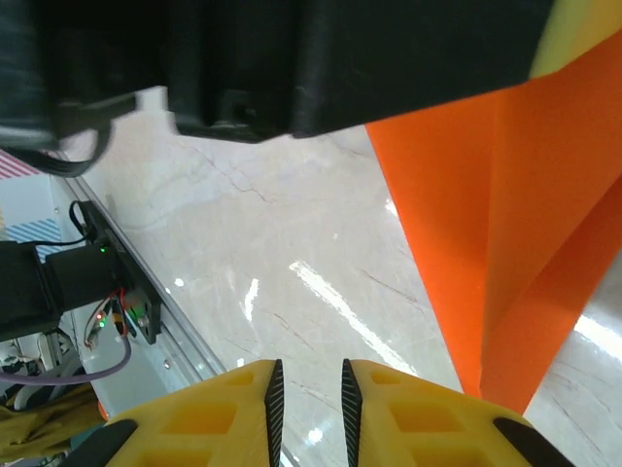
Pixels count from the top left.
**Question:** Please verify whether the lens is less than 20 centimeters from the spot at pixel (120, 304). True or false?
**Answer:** False.

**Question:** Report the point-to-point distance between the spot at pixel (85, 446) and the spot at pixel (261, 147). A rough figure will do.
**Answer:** Estimated: 15 centimeters.

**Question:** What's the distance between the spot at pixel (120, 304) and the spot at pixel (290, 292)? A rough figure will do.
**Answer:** It's about 29 centimeters.

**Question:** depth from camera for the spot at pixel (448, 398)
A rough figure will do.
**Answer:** 7 centimeters from the camera.

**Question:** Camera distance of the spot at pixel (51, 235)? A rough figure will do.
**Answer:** Roughly 69 centimeters.

